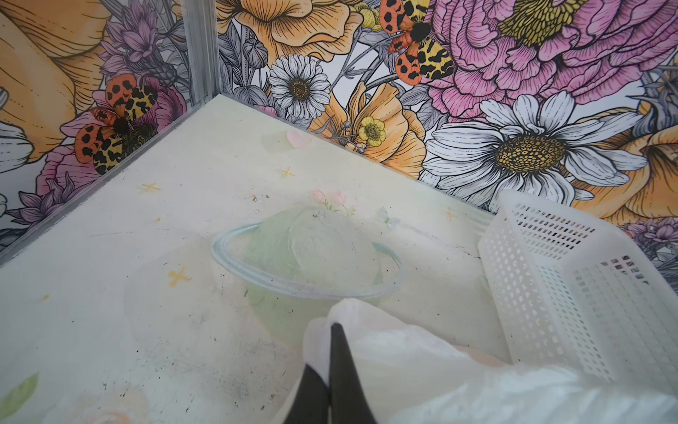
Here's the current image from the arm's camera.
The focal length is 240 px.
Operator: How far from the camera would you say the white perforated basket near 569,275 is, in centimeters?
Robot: In camera coordinates, the white perforated basket near 569,275 has a depth of 45.3 centimeters.
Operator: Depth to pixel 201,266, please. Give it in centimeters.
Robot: Looking through the camera, pixel 201,266 is about 29.4 centimeters away.
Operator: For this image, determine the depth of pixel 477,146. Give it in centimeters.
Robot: The distance from the camera to pixel 477,146 is 45.8 centimeters.
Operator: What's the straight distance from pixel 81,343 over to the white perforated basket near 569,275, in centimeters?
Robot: The white perforated basket near 569,275 lies at a distance from pixel 81,343 of about 72.7 centimeters.
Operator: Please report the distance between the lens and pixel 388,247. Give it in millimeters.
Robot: Pixel 388,247 has a depth from the camera of 391 millimeters.
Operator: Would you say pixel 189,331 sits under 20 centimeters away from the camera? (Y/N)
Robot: N
